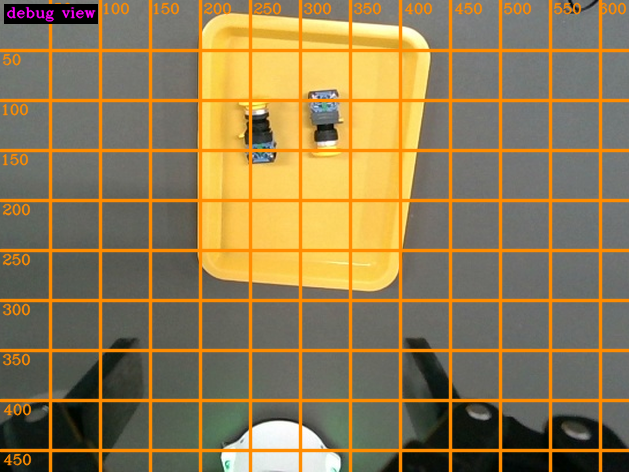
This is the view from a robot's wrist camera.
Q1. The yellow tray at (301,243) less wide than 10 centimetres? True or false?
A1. False

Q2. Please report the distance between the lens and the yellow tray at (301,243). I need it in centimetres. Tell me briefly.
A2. The camera is 60.9 centimetres from the yellow tray at (301,243).

